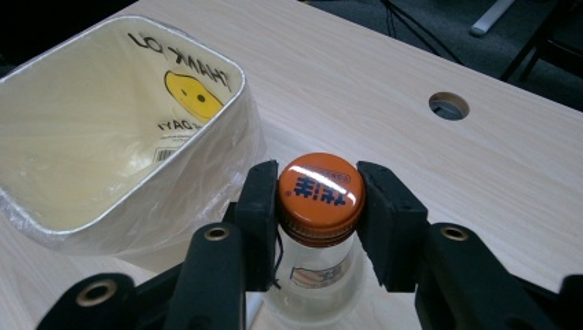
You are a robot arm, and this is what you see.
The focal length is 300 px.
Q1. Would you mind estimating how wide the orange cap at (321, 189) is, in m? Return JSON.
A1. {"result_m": 0.025}

